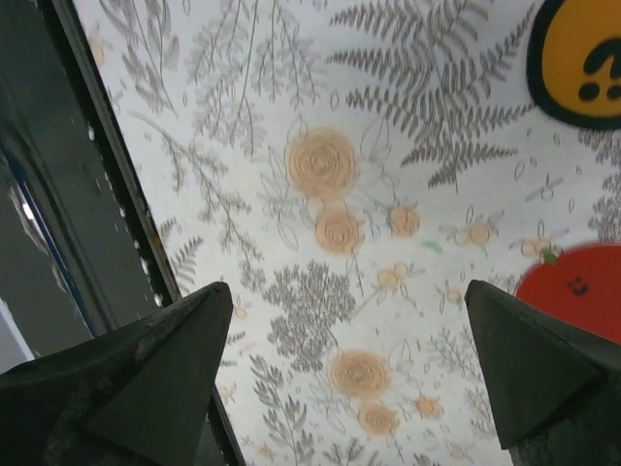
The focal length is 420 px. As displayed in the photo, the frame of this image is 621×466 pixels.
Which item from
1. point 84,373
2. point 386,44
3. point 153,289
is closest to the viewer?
point 84,373

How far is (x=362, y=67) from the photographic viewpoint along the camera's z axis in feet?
0.706

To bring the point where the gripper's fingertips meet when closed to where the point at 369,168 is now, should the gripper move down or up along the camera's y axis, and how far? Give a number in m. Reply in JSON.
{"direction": "up", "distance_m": 0.056}

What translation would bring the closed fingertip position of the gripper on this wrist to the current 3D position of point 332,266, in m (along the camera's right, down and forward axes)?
(0.000, 0.001, 0.112)

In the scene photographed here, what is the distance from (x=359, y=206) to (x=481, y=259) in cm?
7.9

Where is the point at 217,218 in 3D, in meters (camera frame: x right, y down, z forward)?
(-0.056, -0.009, 0.265)

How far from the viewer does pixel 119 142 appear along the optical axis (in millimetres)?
260

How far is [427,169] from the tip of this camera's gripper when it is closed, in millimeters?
108

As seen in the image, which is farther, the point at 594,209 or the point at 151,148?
the point at 151,148

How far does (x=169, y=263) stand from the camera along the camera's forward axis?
0.287 metres

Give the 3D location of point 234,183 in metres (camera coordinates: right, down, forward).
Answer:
(-0.044, -0.029, 0.254)

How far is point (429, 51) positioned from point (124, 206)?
0.203 m

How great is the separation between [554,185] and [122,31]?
0.811 ft

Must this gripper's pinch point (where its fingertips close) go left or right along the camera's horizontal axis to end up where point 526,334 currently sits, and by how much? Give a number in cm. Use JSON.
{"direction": "right", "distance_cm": 3.8}

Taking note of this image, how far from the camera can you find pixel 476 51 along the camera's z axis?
7.90 inches

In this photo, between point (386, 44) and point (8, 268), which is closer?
point (386, 44)

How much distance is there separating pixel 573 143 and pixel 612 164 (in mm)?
24

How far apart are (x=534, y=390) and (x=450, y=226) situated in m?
0.153

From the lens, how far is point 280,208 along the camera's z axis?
0.254 m

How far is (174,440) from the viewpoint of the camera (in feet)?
0.344

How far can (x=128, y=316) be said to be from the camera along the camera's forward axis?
30.7 cm

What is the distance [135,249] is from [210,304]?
17.6 cm

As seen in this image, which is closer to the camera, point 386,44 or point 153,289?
point 386,44

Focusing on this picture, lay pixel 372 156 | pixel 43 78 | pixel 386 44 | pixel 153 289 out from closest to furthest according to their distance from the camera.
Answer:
pixel 386 44
pixel 372 156
pixel 43 78
pixel 153 289

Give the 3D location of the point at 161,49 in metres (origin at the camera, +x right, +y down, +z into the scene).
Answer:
(-0.079, -0.099, 0.234)

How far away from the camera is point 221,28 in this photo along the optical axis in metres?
0.224

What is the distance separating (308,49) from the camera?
0.218 metres
